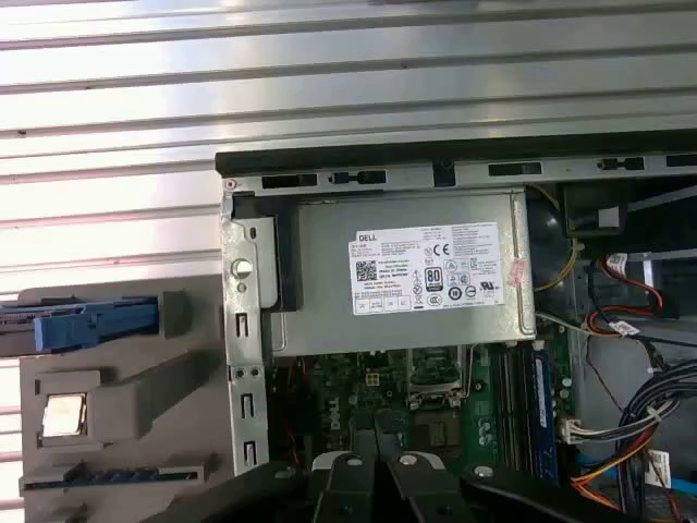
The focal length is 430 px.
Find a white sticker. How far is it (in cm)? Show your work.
Location: (433, 267)
Opposite edges: (351, 274), (500, 263)
Size in the image = sqrt((500 - 351)^2 + (274 - 263)^2) = 149 px
True size ≈ 7.7 cm
Distance from the camera = focal length * true size / size in the image = 430 * 7.7 / 149 = 22.2 cm
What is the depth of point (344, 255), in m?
0.22
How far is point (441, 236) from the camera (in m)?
0.22
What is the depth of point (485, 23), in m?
0.39
